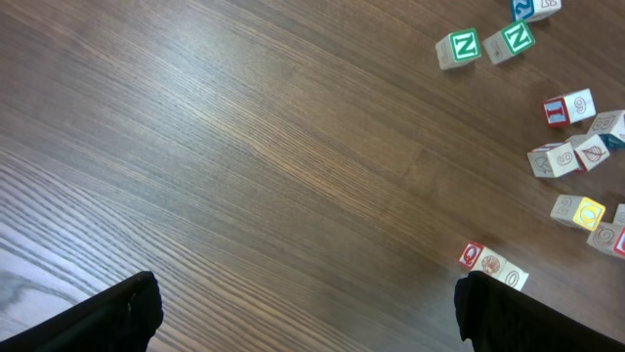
1. How much does the wrist need to advance for the fingertips to be even with the pale wooden cube at (552, 157)?
a: 9 inches
b: 17 inches
a
2. Which way is the pale wooden cube at (552, 157) from the fingertips, left or right, and how far?
a: left 10 inches
b: right 10 inches
b
